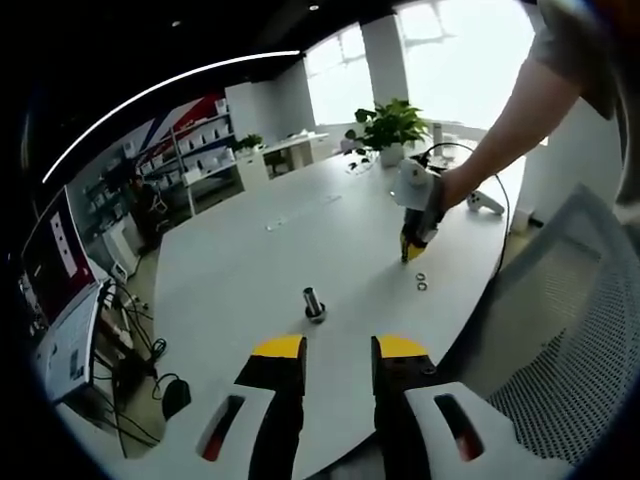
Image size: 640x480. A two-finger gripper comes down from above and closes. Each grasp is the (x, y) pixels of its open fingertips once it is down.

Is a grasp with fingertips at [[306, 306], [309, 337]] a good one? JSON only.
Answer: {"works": false, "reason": "finger_hits_object"}

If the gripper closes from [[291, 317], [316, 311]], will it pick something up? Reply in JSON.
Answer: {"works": false, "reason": "slips"}

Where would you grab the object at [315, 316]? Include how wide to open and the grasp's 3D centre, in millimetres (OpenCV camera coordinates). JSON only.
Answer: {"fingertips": [[301, 306], [325, 300]], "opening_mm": 40, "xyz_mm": [-35, 97, 336]}

